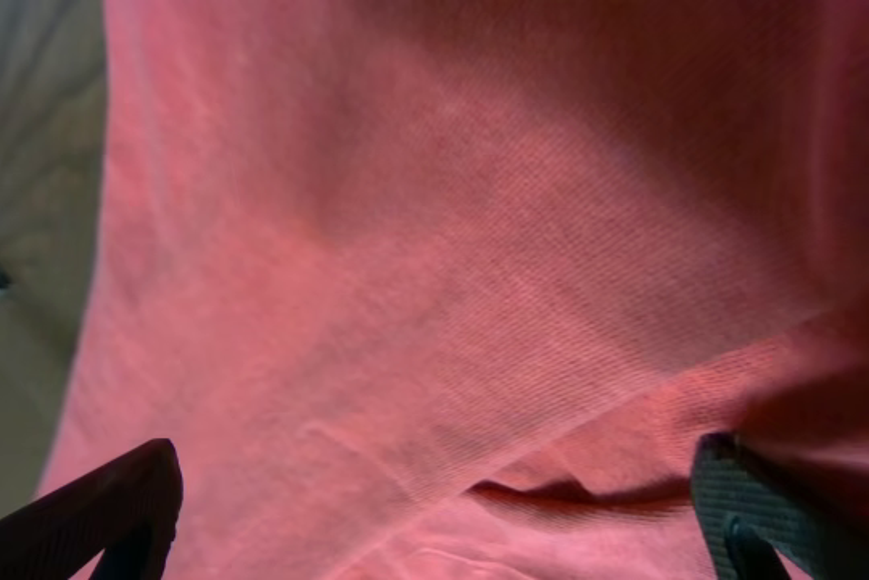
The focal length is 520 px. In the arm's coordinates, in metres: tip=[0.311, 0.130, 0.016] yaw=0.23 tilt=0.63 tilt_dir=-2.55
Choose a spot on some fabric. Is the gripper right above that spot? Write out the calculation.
Fabric: pixel (525, 239)
Where the gripper would land: (506, 383)
Offset right in the picture ≈ 0.000 m
Offset up in the picture ≈ 0.035 m
Picture right, in the arm's axes = (cos(yaw), sin(yaw)) = (cos(0.23), sin(0.23)) = (0.974, 0.228)
Picture up, in the arm's axes = (-sin(yaw), cos(yaw)) = (-0.228, 0.974)
Move = offset right × picture right + offset up × picture up = 0.000 × (0.974, 0.228) + 0.035 × (-0.228, 0.974) = (-0.008, 0.034) m
Target = tip + move = (0.311, 0.130) + (-0.008, 0.034) = (0.303, 0.164) m
Distance to move = √((-0.008)² + 0.034²) = 0.035 m
Lined up (within 0.02 m)? 0.035 ≥ 0.02, so no
